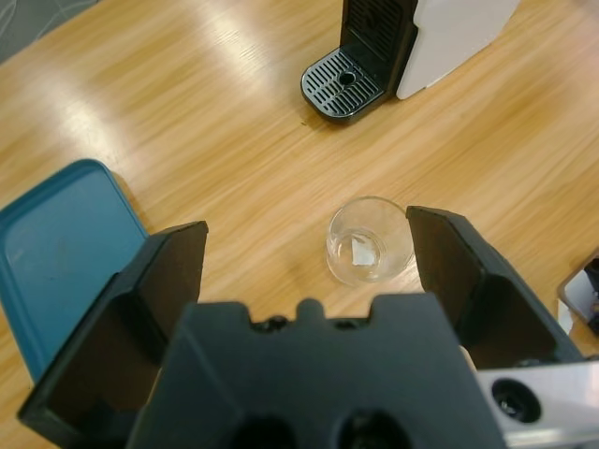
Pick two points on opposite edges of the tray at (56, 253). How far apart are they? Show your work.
Actual span ≈ 19.0 cm
Opposite edges: (5, 314), (113, 177)
Span in the image = √((113 − 5)² + (314 − 177)²) = 174 px
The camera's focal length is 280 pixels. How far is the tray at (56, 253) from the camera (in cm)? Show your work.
Depth = focal length × actual span ÷ span in the image = 280 × 19.0 ÷ 174 = 30.6 cm
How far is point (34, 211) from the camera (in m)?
0.325
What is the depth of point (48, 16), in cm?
143.8
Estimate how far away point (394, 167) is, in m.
0.327
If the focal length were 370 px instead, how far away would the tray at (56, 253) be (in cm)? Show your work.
Depth = focal length × actual span ÷ span in the image = 370 × 19.0 ÷ 174 = 40.4 cm
